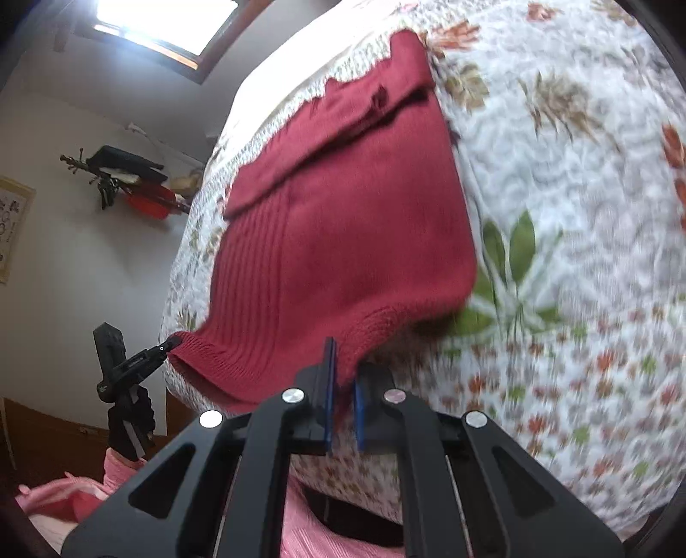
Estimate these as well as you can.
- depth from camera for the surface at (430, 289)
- 19.1 centimeters
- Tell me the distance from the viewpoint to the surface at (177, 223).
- 220.2 centimeters
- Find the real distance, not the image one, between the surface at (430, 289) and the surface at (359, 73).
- 47.3 centimeters
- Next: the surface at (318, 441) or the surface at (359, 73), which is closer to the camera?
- the surface at (318, 441)
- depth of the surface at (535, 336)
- 13.9 centimeters
